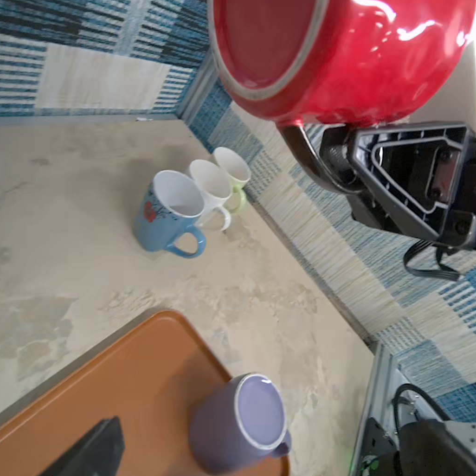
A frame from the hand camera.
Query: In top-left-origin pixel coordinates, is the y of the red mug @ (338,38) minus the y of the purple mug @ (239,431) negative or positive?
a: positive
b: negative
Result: b
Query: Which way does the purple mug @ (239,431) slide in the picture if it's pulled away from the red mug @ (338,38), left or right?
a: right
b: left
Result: b
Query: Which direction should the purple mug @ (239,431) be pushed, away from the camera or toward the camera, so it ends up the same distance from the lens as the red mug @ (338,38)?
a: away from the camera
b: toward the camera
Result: b
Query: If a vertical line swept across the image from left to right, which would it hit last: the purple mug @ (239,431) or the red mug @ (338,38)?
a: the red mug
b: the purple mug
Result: a
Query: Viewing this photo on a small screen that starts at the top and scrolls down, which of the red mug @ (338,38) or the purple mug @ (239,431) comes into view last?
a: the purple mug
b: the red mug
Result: a
